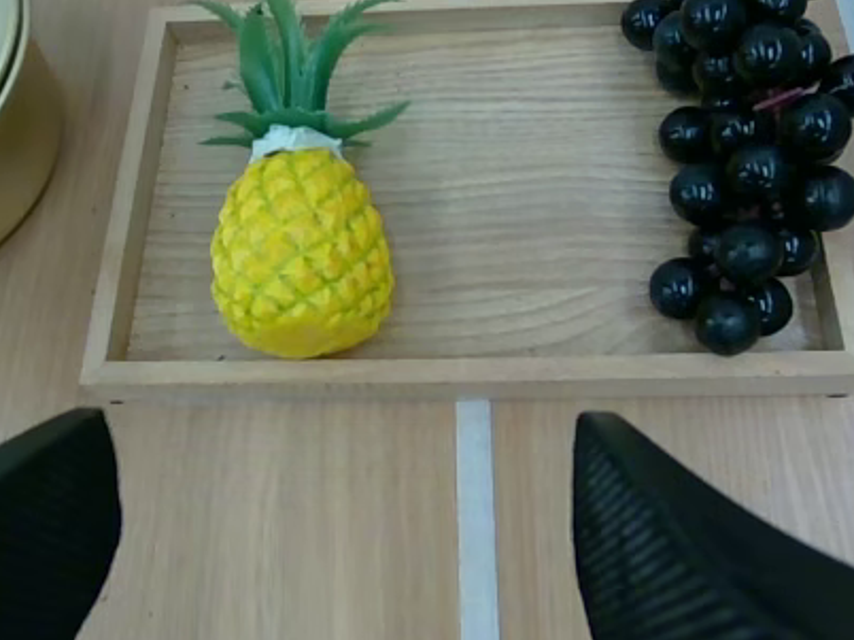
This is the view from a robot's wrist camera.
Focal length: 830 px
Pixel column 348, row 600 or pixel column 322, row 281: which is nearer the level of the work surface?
Pixel column 348, row 600.
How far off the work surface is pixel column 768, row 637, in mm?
220 millimeters.
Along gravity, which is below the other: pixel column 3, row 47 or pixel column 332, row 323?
Pixel column 332, row 323.
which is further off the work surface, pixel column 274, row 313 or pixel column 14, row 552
Pixel column 14, row 552.
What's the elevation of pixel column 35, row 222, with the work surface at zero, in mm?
0 millimeters.
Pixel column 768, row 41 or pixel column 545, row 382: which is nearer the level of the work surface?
Pixel column 545, row 382.
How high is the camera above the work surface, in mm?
290 millimeters.
